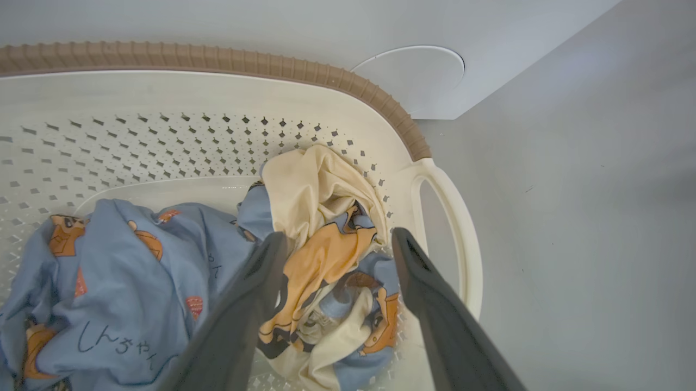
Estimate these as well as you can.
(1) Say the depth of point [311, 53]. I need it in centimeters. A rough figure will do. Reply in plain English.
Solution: The depth is 17 cm.
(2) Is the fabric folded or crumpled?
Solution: The fabric is crumpled.
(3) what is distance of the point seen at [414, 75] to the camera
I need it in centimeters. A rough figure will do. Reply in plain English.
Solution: About 22 cm.
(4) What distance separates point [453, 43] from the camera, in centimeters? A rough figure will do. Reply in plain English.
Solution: About 19 cm from the camera.
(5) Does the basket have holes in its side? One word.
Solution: Yes
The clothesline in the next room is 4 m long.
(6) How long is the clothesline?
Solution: 4 m
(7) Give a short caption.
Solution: Gripper above a laundry basket
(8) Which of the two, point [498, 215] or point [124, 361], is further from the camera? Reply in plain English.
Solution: Farther: point [498, 215]
